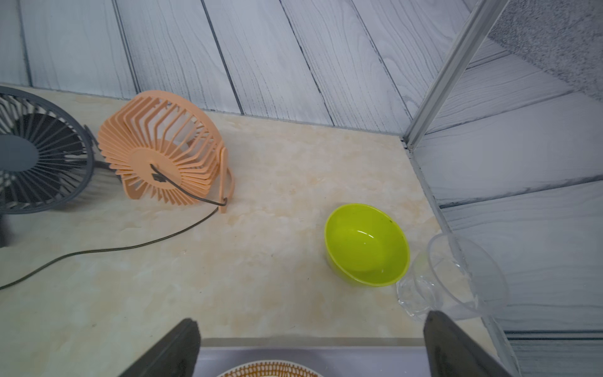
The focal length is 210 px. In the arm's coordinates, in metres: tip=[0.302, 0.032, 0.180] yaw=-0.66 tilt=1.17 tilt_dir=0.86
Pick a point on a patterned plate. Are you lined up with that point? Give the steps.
Patterned plate: pixel (279, 365)
Going straight down, the gripper lands at: (284, 361)
Error right in the image: about -0.005 m
Error up in the image: about -0.003 m
Image right, in the arm's axes = (cos(yaw), sin(yaw)) = (cos(-0.66), sin(-0.66)) = (0.790, -0.613)
Image up, in the arm's axes = (-sin(yaw), cos(yaw)) = (0.613, 0.790)
Move = error right * image right + error up * image up = -0.005 * (0.790, -0.613) + (-0.003) * (0.613, 0.790) = (-0.006, 0.001) m
Target = tip + move = (0.302, 0.032) + (-0.006, 0.001) = (0.296, 0.033) m
Length of the move = sqrt((-0.006)^2 + 0.001^2) = 0.006 m
Lined up (within 0.02 m)? 0.006 < 0.02, so yes
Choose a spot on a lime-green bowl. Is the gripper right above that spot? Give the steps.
Lime-green bowl: pixel (365, 240)
Going straight down, the gripper lands at: (284, 361)
Error right in the image: about 0.114 m
Error up in the image: about 0.142 m
Image right, in the arm's axes = (cos(yaw), sin(yaw)) = (cos(-0.66), sin(-0.66)) = (0.790, -0.613)
Image up, in the arm's axes = (-sin(yaw), cos(yaw)) = (0.613, 0.790)
Move = error right * image right + error up * image up = 0.114 * (0.790, -0.613) + 0.142 * (0.613, 0.790) = (0.177, 0.042) m
Target = tip + move = (0.302, 0.032) + (0.177, 0.042) = (0.479, 0.074) m
Length of the move = sqrt(0.177^2 + 0.042^2) = 0.182 m
Lined up (within 0.02 m)? 0.182 >= 0.02, so no
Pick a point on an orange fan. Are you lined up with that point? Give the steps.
Orange fan: pixel (160, 132)
Going straight down, the gripper lands at: (284, 361)
Error right in the image: about -0.176 m
Error up in the image: about 0.213 m
Image right, in the arm's axes = (cos(yaw), sin(yaw)) = (cos(-0.66), sin(-0.66)) = (0.790, -0.613)
Image up, in the arm's axes = (-sin(yaw), cos(yaw)) = (0.613, 0.790)
Move = error right * image right + error up * image up = -0.176 * (0.790, -0.613) + 0.213 * (0.613, 0.790) = (-0.008, 0.276) m
Target = tip + move = (0.302, 0.032) + (-0.008, 0.276) = (0.294, 0.308) m
Length of the move = sqrt((-0.008)^2 + 0.276^2) = 0.276 m
Lined up (within 0.02 m)? 0.276 >= 0.02, so no
